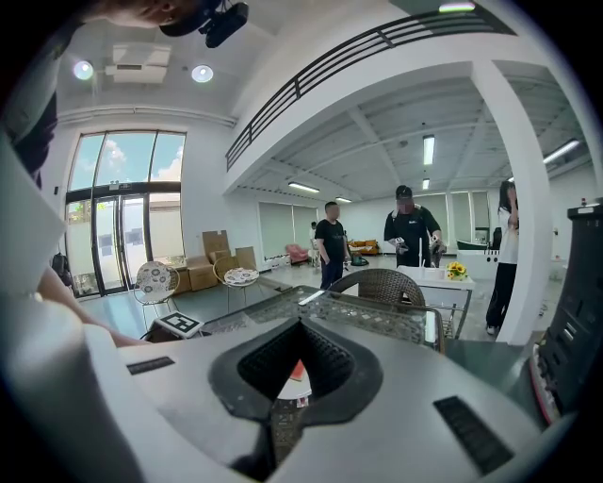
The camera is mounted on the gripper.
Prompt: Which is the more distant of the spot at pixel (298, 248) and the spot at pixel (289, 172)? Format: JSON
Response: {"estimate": "spot at pixel (298, 248)"}

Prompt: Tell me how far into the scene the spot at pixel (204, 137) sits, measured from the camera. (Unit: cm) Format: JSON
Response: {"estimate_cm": 306}

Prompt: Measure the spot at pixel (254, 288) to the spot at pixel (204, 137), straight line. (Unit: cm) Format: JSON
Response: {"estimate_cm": 446}

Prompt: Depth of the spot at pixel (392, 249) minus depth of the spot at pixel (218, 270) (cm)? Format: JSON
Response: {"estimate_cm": 220}

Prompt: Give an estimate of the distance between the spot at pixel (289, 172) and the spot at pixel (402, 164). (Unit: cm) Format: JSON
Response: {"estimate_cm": 287}

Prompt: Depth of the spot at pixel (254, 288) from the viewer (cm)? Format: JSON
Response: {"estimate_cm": 265}

